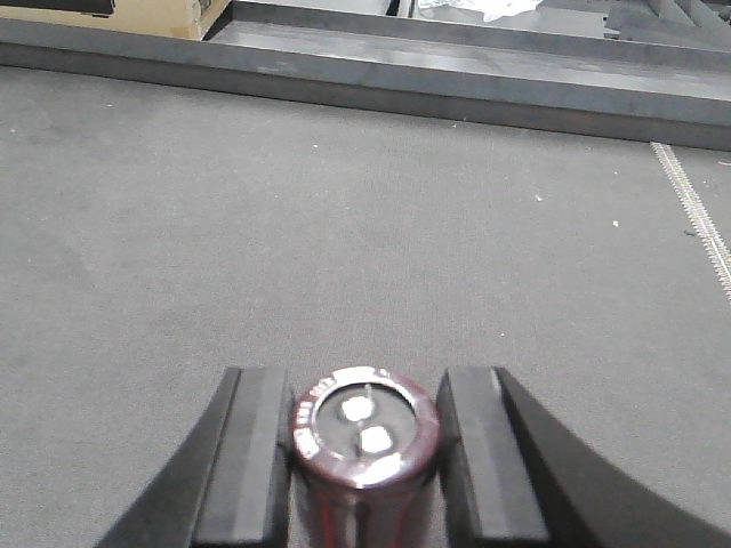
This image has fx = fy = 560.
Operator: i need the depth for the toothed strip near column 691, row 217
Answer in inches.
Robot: 28.9 in.
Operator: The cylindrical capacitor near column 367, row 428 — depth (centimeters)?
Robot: 10.2 cm.
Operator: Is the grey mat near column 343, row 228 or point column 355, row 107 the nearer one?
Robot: The grey mat near column 343, row 228.
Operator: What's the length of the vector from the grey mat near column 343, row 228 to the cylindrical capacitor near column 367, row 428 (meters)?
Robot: 0.568 m.
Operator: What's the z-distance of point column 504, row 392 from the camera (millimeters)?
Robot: 103 mm.
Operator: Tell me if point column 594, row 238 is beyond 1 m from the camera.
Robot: No.
